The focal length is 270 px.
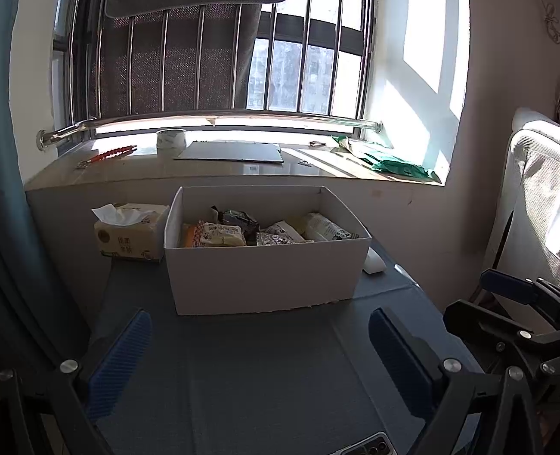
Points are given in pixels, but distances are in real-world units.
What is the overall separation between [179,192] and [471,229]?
1036 millimetres

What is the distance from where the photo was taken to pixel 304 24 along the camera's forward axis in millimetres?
761

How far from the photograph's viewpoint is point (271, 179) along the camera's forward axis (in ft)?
1.888

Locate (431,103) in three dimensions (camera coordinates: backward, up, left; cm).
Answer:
(-70.9, 41.5, -51.5)

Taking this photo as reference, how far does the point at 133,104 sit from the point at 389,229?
965 millimetres

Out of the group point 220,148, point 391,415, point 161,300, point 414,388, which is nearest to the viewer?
point 414,388

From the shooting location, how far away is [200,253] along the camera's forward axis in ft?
1.013

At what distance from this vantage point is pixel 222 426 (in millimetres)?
222

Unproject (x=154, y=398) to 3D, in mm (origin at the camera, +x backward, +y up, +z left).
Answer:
(-235, -199, 143)

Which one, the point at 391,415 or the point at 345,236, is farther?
the point at 345,236

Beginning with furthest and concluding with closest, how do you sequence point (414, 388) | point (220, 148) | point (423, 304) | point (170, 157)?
point (220, 148) > point (170, 157) > point (423, 304) > point (414, 388)

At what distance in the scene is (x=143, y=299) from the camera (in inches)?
14.54

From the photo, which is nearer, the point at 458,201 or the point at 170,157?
the point at 170,157

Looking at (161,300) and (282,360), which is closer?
(282,360)

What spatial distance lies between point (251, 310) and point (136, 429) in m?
0.235

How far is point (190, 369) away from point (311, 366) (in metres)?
0.155

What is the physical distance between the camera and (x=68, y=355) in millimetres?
527

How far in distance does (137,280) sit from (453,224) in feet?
3.173

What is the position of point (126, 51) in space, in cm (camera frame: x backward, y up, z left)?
(-66.3, 63.3, 52.9)

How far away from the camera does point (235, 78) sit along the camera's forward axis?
32.77 inches

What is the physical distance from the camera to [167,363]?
0.281m

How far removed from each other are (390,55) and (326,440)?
120.4 centimetres

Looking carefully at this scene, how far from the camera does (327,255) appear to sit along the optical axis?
0.360 m
